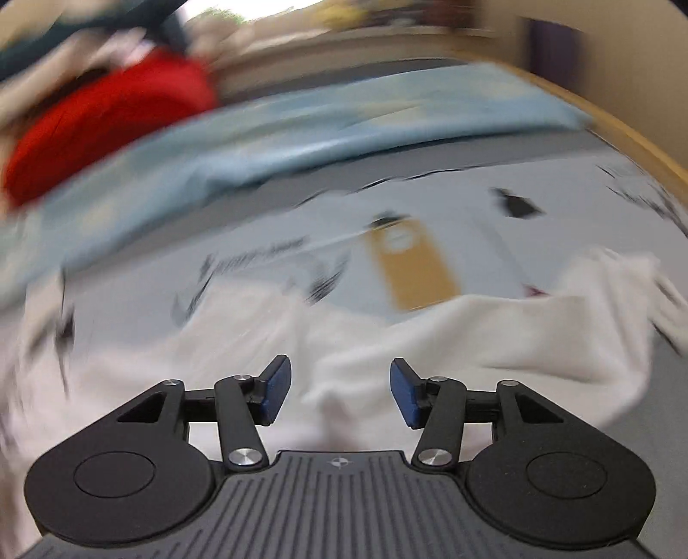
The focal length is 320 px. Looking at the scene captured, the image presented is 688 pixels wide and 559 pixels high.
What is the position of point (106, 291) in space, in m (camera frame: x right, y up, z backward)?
(-0.303, -0.003, -0.344)

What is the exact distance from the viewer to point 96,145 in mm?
479

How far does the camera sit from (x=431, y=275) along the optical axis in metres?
0.276

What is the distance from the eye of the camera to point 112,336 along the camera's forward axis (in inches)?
11.41

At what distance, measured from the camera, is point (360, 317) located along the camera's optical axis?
0.260 m

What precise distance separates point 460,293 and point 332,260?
12.2 centimetres

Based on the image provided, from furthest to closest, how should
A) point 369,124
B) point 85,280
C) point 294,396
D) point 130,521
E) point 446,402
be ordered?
point 369,124 → point 85,280 → point 294,396 → point 446,402 → point 130,521

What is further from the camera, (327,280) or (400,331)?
(327,280)

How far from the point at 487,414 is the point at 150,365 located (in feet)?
0.924

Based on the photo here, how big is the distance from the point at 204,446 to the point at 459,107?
63.5 cm

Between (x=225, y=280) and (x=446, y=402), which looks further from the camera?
(x=225, y=280)

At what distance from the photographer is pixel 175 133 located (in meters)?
0.511

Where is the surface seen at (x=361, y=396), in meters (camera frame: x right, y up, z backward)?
(0.015, -0.073, -0.215)

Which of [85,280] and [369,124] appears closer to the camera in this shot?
[85,280]

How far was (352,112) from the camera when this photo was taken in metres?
0.537

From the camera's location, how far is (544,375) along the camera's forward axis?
197 millimetres

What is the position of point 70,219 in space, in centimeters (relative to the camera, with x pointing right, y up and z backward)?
(-53.2, 14.0, -46.3)

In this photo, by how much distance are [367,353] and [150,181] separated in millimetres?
471

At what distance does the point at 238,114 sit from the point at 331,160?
254mm

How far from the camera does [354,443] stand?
194 millimetres

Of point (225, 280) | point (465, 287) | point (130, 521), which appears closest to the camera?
point (130, 521)

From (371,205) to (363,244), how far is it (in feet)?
0.218

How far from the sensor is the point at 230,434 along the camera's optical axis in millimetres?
66
